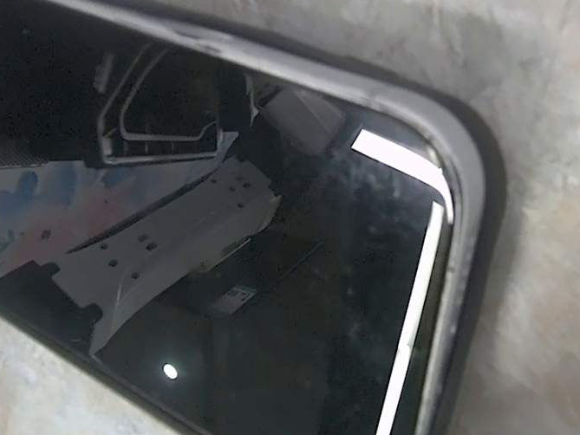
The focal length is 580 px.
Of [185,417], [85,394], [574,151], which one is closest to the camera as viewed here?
[574,151]

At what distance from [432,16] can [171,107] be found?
0.04 m

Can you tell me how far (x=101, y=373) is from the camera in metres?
0.13

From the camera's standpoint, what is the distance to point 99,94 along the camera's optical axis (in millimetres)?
109

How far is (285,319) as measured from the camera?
99 mm

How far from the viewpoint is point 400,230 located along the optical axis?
0.08 metres

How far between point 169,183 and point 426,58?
4.8 centimetres

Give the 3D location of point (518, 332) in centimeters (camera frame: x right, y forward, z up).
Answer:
(3.6, 8.7, -1.7)

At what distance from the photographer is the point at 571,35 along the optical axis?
7.2 centimetres

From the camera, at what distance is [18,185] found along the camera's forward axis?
0.424 ft

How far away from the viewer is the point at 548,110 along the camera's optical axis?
77 mm

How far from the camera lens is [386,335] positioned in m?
0.09

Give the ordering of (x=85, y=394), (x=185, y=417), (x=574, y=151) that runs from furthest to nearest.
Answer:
(x=85, y=394) → (x=185, y=417) → (x=574, y=151)

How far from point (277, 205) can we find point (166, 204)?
0.02 metres

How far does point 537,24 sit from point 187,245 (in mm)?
67

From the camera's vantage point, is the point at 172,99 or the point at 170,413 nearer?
the point at 172,99

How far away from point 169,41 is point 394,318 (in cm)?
5.4

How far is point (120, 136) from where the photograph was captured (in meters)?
0.11

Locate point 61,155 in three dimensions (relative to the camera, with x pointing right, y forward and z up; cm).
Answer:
(-4.1, 12.0, 1.1)

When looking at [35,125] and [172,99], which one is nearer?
[172,99]

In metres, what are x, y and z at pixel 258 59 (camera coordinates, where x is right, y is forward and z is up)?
(-0.004, 0.089, 0.022)
